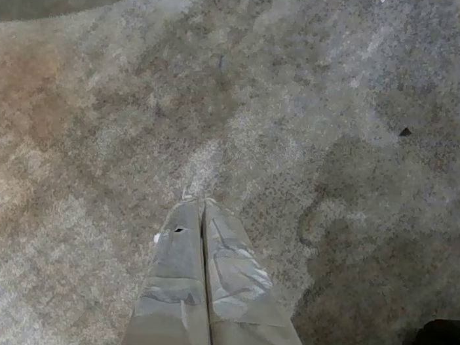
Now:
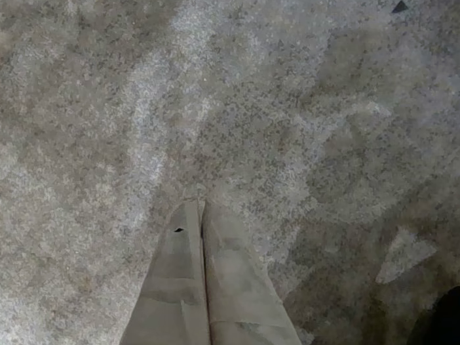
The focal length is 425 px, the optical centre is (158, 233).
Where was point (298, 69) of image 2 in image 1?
[325, 168]
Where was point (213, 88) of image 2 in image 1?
[257, 175]
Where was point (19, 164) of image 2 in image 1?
[86, 216]
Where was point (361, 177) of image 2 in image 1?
[373, 260]
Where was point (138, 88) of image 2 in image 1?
[196, 167]
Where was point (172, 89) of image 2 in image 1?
[224, 171]
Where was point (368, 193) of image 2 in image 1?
[379, 275]
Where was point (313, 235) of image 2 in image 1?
[331, 307]
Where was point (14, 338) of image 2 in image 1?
out of view
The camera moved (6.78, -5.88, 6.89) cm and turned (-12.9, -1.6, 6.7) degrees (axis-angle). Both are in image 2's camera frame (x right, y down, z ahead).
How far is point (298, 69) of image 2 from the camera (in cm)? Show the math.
Match in image 1: (325, 168)
Lens distortion: small
Without the rotation = (325, 168) rotated by (12.9, 1.6, -6.7) degrees = (336, 42)
Parallax in x = 336 − 298 = 38 px
Pixels from centre = 336 − 158 = 178 px
Depth = (focal length × move right − pixels from centre × move ahead) / parallax = (425 × 6.78 − 178 × 6.89) / 38 = (2881.5 − 1226.42) / 38 = 1655.08 / 38 = 43.6 cm
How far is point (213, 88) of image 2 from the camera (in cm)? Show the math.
Match in image 1: (257, 175)
Lens distortion: small
Without the rotation = (257, 175) rotated by (12.9, 1.6, -6.7) degrees = (262, 59)
Parallax in x = 262 − 213 = 49 px
Pixels from centre = 262 − 158 = 104 px
Depth = (focal length × move right − pixels from centre × move ahead) / parallax = (425 × 6.78 − 104 × 6.89) / 49 = (2881.5 − 716.56) / 49 = 2164.94 / 49 = 44.2 cm
